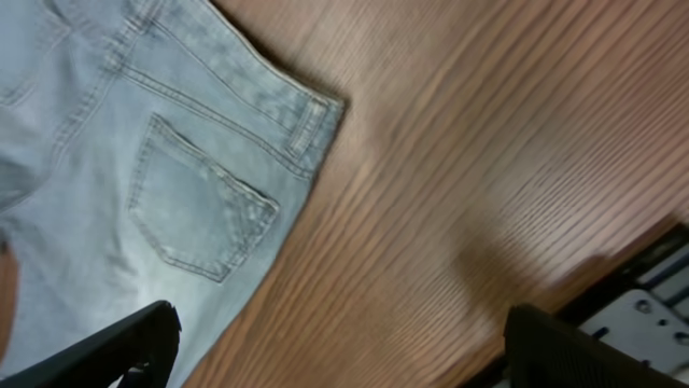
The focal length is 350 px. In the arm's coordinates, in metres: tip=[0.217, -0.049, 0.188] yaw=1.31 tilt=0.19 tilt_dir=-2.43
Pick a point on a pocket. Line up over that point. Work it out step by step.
Pocket: at (205, 217)
Spot straight below the gripper: (382, 160)
Gap right in the image ≈ -0.161 m
Gap up in the image ≈ -0.061 m
Image right, in the arm's axes = (cos(yaw), sin(yaw)) = (cos(1.31), sin(1.31)) = (0.258, 0.966)
Image up, in the arm's axes = (-sin(yaw), cos(yaw)) = (-0.966, 0.258)
Move = gap right * image right + gap up * image up = -0.161 * (0.258, 0.966) + (-0.061) * (-0.966, 0.258) = (0.017, -0.171) m
Target = tip + move = (0.217, -0.049) + (0.017, -0.171) = (0.234, -0.220) m
Distance to move = sqrt(0.017^2 + (-0.171)^2) = 0.172 m
Lined up already (within 0.02 m)? 0.172 >= 0.02, so no
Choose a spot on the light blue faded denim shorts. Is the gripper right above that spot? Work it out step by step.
Light blue faded denim shorts: at (166, 138)
Spot straight below the gripper: (382, 160)
Gap right in the image ≈ -0.189 m
Gap up in the image ≈ 0.012 m
Image right, in the arm's axes = (cos(yaw), sin(yaw)) = (cos(1.31), sin(1.31)) = (0.258, 0.966)
Image up, in the arm's axes = (-sin(yaw), cos(yaw)) = (-0.966, 0.258)
Move = gap right * image right + gap up * image up = -0.189 * (0.258, 0.966) + 0.012 * (-0.966, 0.258) = (-0.060, -0.179) m
Target = tip + move = (0.217, -0.049) + (-0.060, -0.179) = (0.157, -0.228) m
Distance to move = sqrt((-0.060)^2 + (-0.179)^2) = 0.189 m
Lined up (within 0.02 m)? 0.189 >= 0.02, so no
